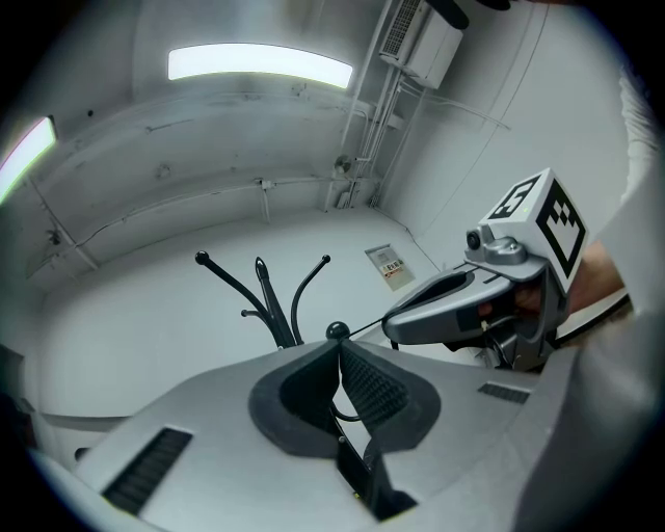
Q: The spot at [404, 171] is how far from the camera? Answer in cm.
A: 192.3 cm
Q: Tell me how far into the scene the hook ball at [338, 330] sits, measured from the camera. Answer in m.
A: 0.141 m
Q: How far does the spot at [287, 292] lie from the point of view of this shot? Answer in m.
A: 1.236 m
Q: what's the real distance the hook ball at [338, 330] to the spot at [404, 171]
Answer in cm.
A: 243.6 cm
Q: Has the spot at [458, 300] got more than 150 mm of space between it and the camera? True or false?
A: false
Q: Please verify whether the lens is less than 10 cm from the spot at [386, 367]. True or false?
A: true
